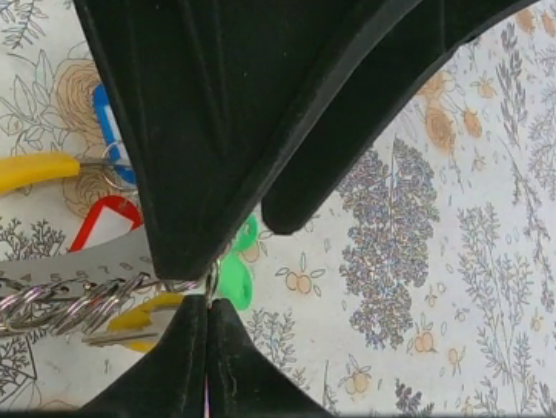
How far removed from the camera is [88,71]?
25.7cm

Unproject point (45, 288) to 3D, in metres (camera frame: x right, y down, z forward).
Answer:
(-0.059, 0.020, 0.147)

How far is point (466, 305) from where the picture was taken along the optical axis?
38.5cm

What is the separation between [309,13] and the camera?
0.371ft

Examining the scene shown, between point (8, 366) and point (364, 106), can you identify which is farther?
point (8, 366)

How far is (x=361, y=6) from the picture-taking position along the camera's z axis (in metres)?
0.103

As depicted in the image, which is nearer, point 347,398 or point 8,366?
point 8,366

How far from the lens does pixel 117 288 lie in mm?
155

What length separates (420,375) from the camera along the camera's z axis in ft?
1.130

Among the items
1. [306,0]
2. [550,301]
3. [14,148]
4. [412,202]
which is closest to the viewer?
[306,0]

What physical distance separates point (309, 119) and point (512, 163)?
0.373m

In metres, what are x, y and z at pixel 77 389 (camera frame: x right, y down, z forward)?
(-0.077, 0.070, 0.223)

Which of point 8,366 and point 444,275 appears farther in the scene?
point 444,275

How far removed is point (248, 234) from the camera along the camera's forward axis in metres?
0.290

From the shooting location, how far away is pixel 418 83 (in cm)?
17.7

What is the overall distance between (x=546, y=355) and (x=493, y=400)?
0.233 ft

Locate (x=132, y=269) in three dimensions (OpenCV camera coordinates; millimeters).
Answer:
(-39, 16, 157)

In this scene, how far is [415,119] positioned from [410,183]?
0.149 feet

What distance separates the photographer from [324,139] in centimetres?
18.6

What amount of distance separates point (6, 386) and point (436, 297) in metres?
0.252

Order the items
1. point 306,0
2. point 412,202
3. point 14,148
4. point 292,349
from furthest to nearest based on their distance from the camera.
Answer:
point 412,202 → point 292,349 → point 14,148 → point 306,0

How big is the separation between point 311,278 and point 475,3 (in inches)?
6.84

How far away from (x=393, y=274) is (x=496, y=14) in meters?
0.204
